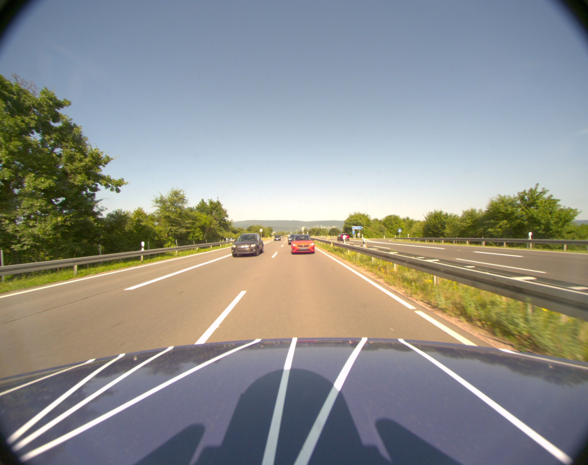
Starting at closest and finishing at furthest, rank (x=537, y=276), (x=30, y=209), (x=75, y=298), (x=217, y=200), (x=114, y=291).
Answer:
(x=75, y=298)
(x=114, y=291)
(x=537, y=276)
(x=30, y=209)
(x=217, y=200)

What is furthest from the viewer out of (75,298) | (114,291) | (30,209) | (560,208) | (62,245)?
(560,208)

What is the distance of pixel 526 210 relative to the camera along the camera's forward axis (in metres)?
19.3

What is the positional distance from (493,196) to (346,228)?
45410 mm

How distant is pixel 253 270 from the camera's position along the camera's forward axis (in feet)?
31.3

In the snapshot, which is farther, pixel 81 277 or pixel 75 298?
pixel 81 277

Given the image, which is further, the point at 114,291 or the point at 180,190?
the point at 180,190

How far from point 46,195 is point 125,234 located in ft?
20.7

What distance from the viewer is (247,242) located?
14.9 metres

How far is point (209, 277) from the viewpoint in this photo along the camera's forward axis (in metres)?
8.36

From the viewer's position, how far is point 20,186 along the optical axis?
1010 centimetres

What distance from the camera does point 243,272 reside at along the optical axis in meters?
9.13

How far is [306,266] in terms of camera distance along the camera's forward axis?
32.2 ft

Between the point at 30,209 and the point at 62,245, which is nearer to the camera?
the point at 30,209

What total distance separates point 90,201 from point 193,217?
42.2ft

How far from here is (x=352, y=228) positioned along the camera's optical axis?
67512mm

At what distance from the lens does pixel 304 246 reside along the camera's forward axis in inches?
650

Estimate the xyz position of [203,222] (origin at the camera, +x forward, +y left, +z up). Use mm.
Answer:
(28060, 12487, 1627)

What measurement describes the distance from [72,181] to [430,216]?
45493 millimetres

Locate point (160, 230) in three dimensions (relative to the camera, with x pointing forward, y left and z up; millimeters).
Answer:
(20002, 13054, 405)

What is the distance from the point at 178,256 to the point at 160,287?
1189 cm

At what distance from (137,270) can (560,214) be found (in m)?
32.4

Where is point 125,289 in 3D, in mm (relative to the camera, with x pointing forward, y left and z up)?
(6884, 5656, -1829)
